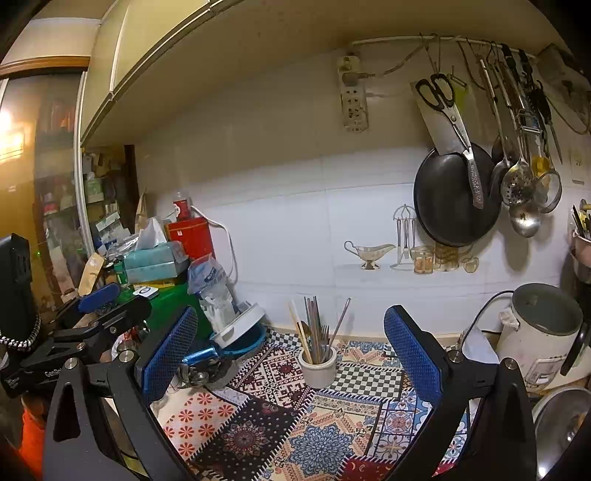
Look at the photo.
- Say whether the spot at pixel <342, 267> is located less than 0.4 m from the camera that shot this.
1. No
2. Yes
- 1.
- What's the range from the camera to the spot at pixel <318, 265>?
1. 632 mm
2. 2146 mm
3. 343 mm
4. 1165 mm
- 1.
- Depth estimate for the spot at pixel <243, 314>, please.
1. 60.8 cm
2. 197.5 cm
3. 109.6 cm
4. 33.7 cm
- 1.
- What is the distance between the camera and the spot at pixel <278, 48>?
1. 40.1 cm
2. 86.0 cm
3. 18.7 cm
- 1.
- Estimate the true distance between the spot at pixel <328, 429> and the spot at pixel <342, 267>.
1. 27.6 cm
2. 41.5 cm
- 2.
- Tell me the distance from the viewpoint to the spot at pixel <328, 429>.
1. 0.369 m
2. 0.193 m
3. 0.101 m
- 1.
